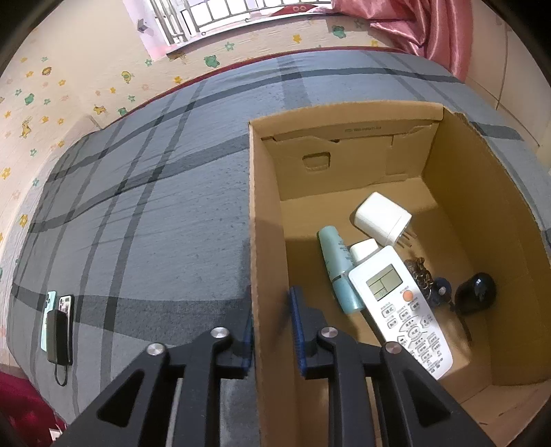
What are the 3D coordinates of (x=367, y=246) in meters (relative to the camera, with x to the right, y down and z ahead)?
(0.087, 0.008, 0.177)

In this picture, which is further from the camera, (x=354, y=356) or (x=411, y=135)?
(x=411, y=135)

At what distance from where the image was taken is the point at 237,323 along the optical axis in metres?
0.087

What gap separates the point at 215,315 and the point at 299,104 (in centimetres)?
41.4

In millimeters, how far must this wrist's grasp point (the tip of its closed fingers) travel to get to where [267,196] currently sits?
67

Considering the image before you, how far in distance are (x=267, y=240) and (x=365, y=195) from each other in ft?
0.550

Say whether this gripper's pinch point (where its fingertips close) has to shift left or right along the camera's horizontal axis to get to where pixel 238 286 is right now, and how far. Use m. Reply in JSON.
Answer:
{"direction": "left", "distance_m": 0.036}

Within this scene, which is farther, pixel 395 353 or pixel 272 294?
pixel 272 294

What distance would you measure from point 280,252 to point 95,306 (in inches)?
12.98

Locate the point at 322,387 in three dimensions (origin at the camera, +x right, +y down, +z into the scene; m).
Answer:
(0.044, 0.132, 0.149)

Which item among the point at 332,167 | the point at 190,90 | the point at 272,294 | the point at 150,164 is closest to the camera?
the point at 272,294

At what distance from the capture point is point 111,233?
0.322 metres

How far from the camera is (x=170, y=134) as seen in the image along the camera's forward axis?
17.97 inches

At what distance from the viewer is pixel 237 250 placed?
0.794 feet

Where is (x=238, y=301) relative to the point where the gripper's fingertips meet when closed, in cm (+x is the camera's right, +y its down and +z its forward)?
(-3.4, 3.1, 8.0)

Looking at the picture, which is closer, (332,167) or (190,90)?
(332,167)

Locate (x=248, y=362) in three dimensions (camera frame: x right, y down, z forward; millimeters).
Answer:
(-9, 47, 69)

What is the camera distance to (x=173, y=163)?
1.250 ft

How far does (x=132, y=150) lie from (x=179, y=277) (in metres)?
0.496

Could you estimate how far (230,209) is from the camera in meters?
0.276

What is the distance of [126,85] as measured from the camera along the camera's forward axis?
811 millimetres

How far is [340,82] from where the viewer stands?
0.405m

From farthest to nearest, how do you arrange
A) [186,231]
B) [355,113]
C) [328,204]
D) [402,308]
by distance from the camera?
[186,231]
[328,204]
[355,113]
[402,308]

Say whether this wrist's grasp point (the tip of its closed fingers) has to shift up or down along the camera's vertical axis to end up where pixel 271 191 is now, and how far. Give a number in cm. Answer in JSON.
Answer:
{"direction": "up", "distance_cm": 7.2}

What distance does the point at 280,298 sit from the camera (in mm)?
122

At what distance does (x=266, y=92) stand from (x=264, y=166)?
0.411 meters

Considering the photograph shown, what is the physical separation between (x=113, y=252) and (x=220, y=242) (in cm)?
22.0
